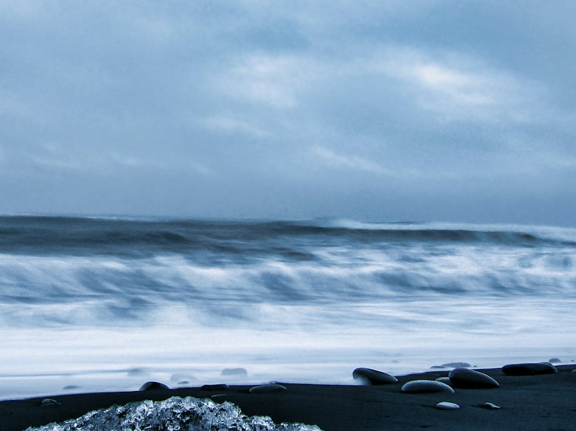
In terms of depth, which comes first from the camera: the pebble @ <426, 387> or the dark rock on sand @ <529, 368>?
The pebble
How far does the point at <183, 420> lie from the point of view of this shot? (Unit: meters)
Approximately 1.720 meters
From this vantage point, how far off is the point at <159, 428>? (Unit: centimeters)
Approximately 170.8 centimeters
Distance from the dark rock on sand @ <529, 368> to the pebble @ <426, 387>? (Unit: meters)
Approximately 0.558 meters
